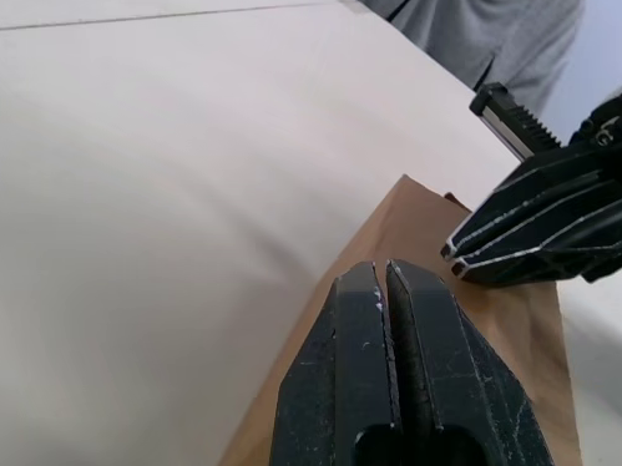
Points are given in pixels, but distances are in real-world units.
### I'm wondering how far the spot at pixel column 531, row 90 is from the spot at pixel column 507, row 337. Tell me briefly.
~848 mm

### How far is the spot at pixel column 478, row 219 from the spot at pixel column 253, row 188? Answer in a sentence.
It comes to 131 mm.

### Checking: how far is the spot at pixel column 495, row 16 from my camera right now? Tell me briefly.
About 827 mm.

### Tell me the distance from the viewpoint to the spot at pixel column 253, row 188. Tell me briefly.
227 mm from the camera.

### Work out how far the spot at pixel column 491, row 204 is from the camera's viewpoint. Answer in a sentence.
It's 118 mm away.

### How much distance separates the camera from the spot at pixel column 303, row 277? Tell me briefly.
Roughly 200 mm.

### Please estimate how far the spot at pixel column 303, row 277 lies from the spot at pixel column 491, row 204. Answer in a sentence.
I get 98 mm.

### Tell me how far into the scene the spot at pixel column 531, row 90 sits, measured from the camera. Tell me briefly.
Close to 848 mm.

